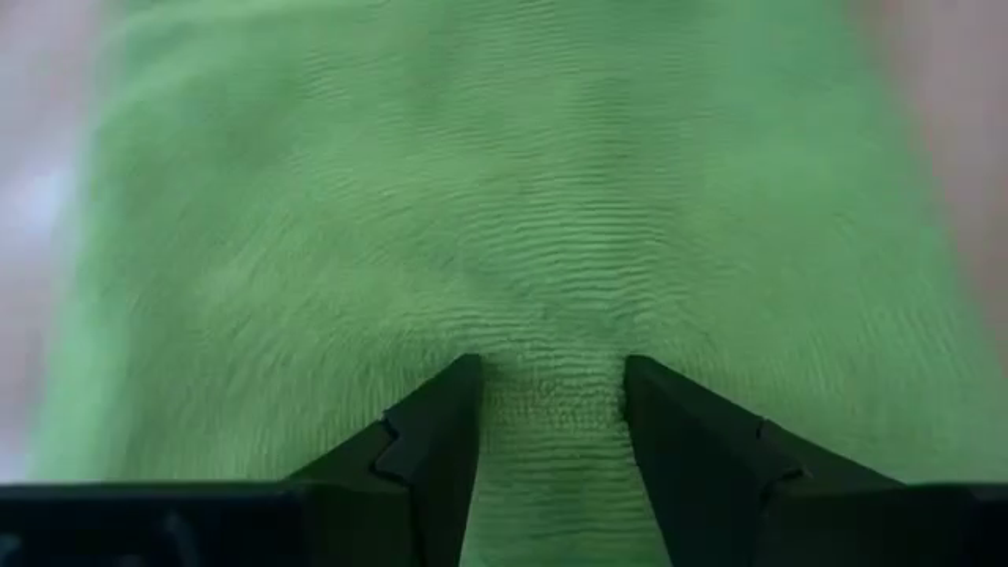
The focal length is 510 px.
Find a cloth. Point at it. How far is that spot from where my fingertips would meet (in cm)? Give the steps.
Where the fingertips would meet: pixel (555, 377), depth ≈ 11.0 cm
Cloth: pixel (555, 186), depth ≈ 12.2 cm
Forward = object depth − fingertip depth = 12.2 − 11.0 = 1.2 cm
Right of the fingertips ≈ 0.1 cm
Down from the fingertips ≈ -4.3 cm
Straight-line distance = √(forward² + right² + down²) = √(1.2² + 0.1² + (-4.3)²) = 4.5 cm
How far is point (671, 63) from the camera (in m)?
0.131
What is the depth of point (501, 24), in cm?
13.7
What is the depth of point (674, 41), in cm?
13.2
